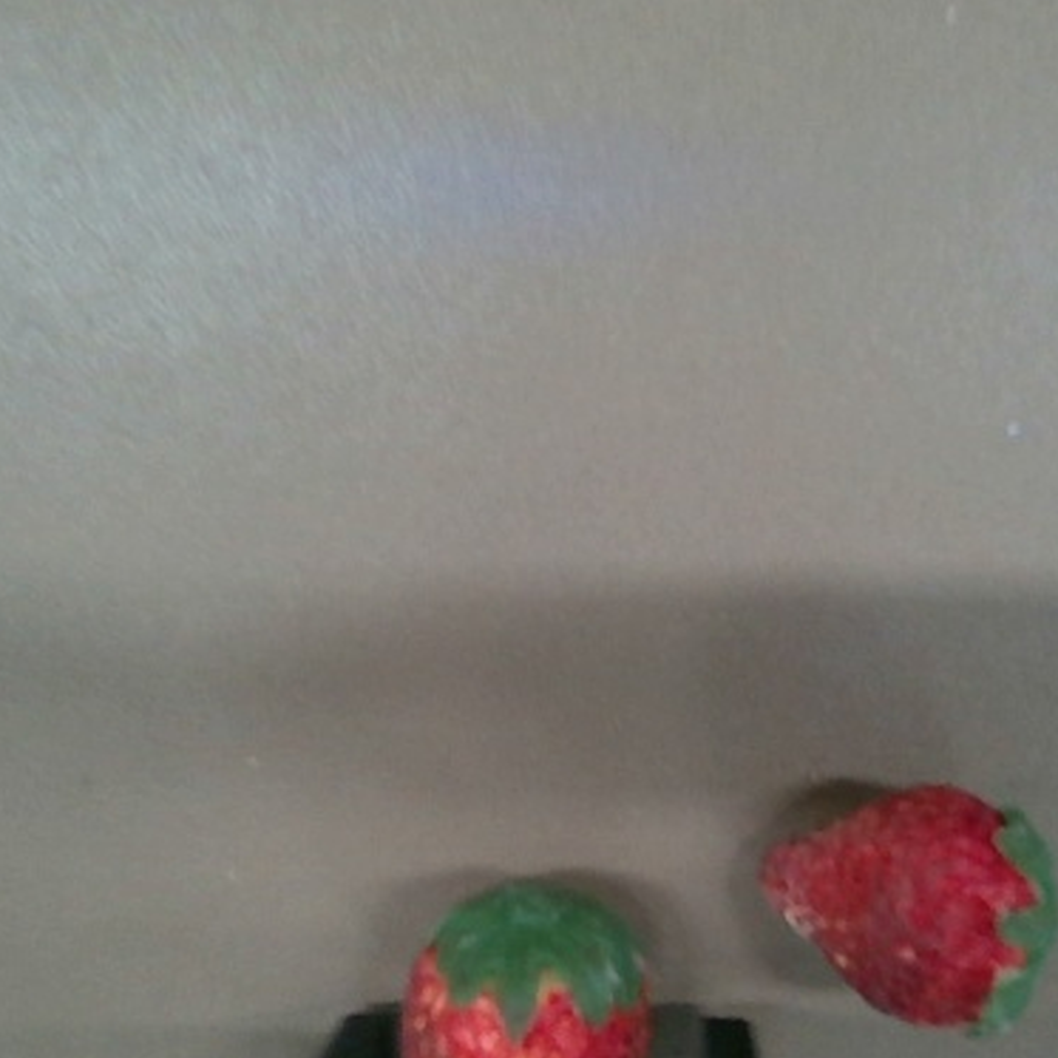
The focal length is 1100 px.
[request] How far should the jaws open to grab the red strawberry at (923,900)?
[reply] Around 3 cm.
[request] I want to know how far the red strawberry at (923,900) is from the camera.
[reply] Around 13 cm.
